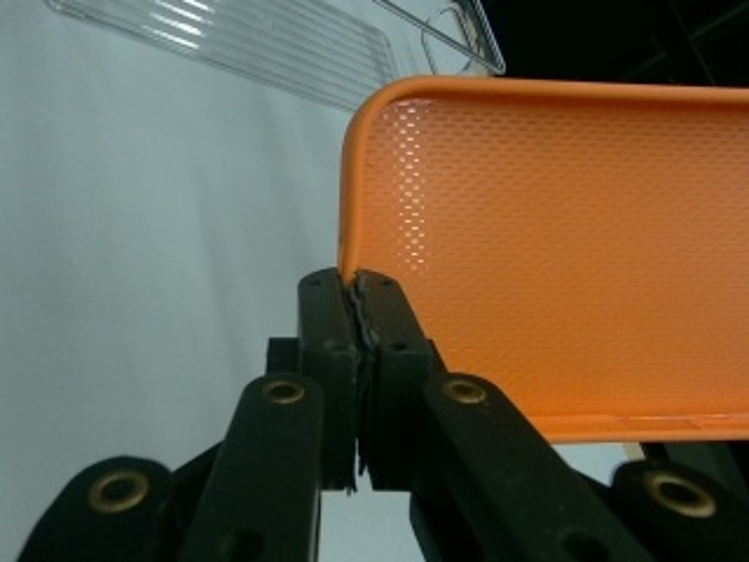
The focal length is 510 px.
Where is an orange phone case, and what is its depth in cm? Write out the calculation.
Pixel: (572, 211)
Edges: (568, 83), (568, 439)
Size in the image = 439 - 83 = 356 px
Real size ≈ 7.1 cm
Depth = focal length × real size / size in the image = 510 × 7.1 / 356 = 10.2 cm
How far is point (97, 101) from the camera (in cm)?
21.2
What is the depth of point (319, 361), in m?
0.07
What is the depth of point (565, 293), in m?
0.10
